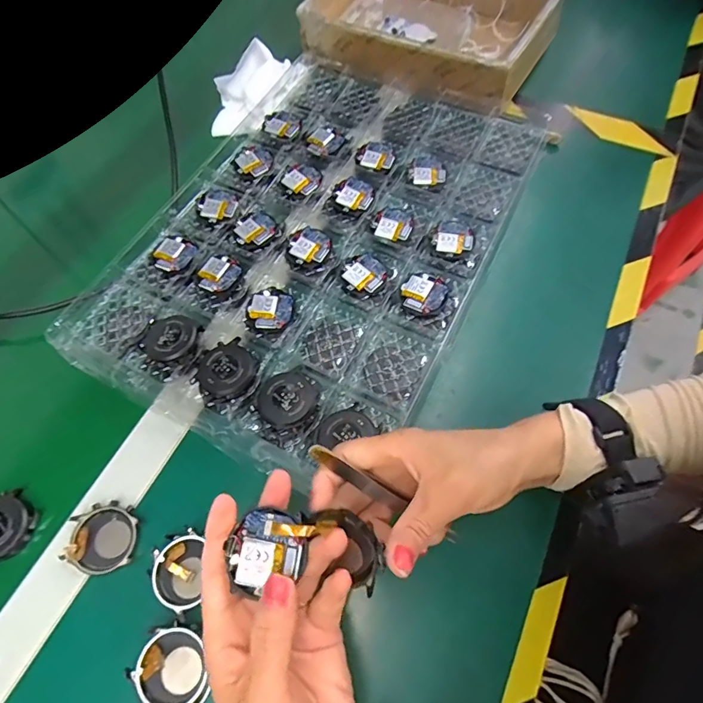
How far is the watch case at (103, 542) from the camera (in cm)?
31.8
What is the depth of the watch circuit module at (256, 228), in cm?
42.3
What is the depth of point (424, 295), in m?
0.381
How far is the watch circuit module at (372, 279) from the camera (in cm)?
39.9
